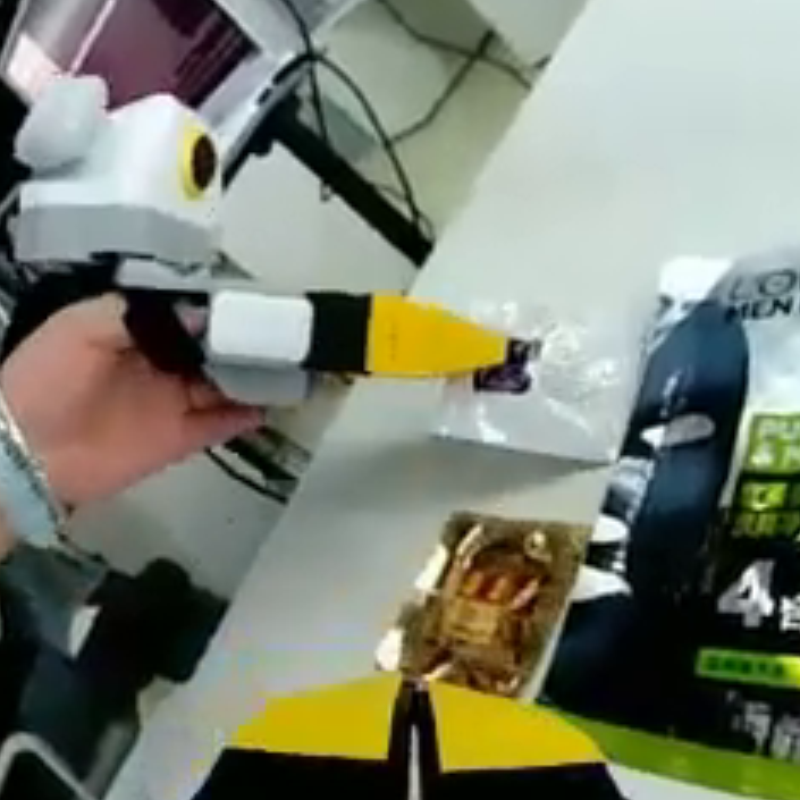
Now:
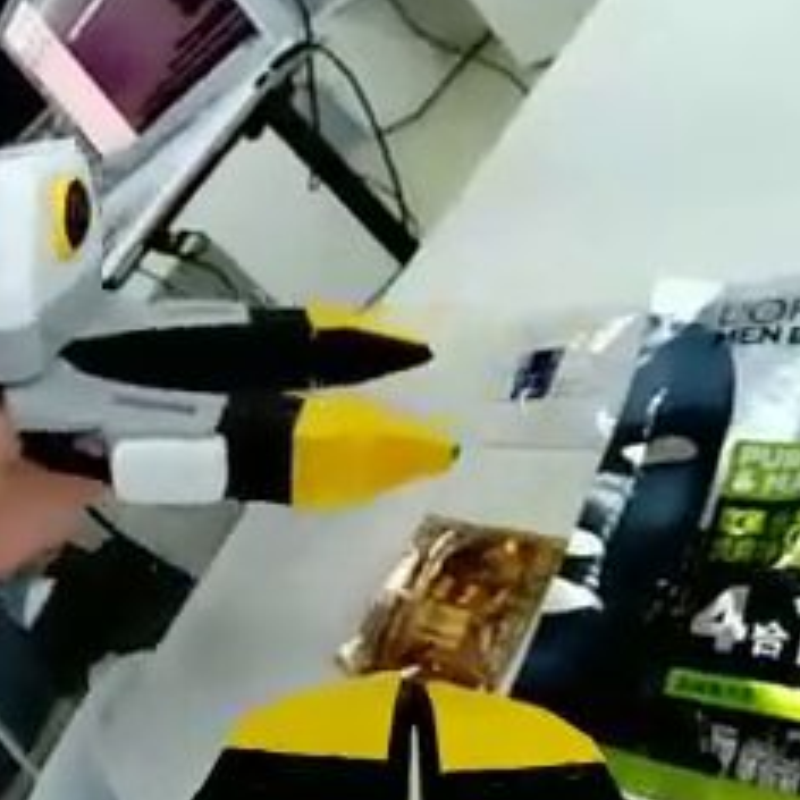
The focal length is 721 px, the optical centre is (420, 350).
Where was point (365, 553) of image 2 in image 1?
[398, 551]
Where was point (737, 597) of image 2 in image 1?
[762, 572]
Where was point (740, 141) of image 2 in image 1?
[740, 117]
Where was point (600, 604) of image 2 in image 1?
[628, 588]
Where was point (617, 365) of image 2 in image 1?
[632, 349]
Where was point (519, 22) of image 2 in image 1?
[519, 19]
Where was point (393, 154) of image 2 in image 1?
[402, 161]
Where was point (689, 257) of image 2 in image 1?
[698, 236]
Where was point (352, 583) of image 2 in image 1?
[386, 583]
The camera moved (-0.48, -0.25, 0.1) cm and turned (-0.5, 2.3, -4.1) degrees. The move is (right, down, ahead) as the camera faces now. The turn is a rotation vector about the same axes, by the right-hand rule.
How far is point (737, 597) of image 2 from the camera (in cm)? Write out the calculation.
Match in image 1: (762, 572)
Lens distortion: too large to triangulate
Depth by eye ≈ 15.1 cm
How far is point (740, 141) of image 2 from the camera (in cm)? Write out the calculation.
Match in image 1: (740, 117)
Lens distortion: too large to triangulate
Depth by eye ≈ 28.0 cm
